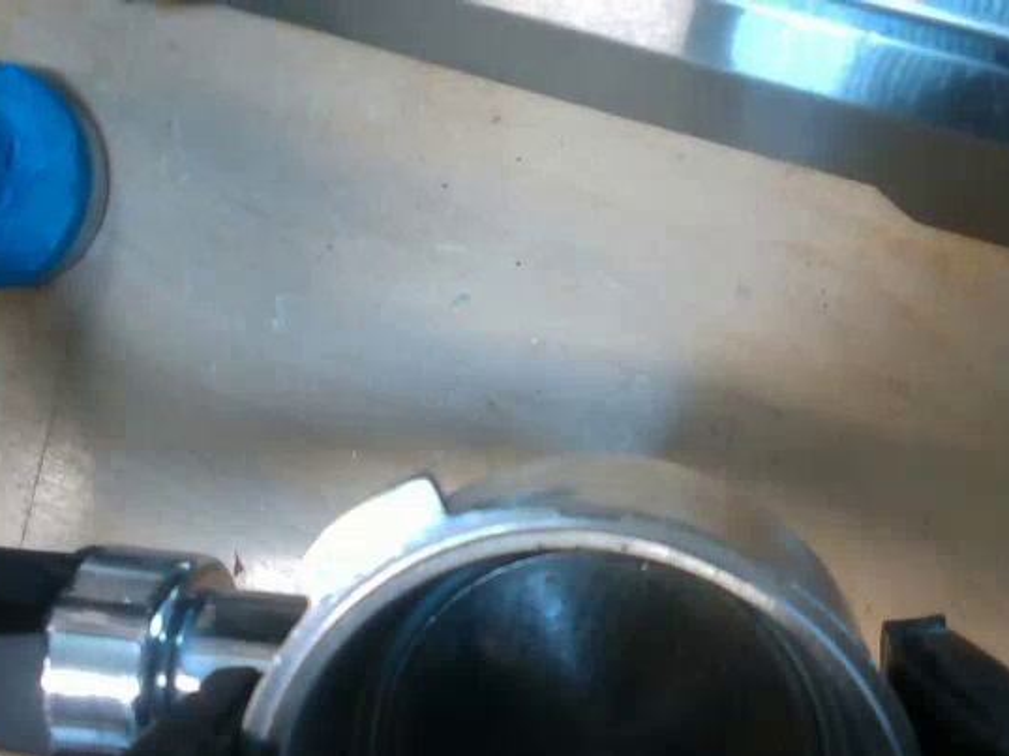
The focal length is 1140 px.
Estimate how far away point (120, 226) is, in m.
0.266
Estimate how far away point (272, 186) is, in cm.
25.8
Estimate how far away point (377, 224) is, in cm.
25.4
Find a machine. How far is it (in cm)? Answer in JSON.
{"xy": [846, 87], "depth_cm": 18.2}
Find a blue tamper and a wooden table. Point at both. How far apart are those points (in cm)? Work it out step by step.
Blue tamper: at (15, 171), depth ≈ 24.9 cm
Wooden table: at (509, 301), depth ≈ 25.0 cm
Gap across the image ≈ 11.0 cm
Depth gap = 25.0 − 24.9 = 0.1 cm
Distance = √(gap across the image² + depth gap²) = √(11.0² + 0.1²) = 11.0 cm
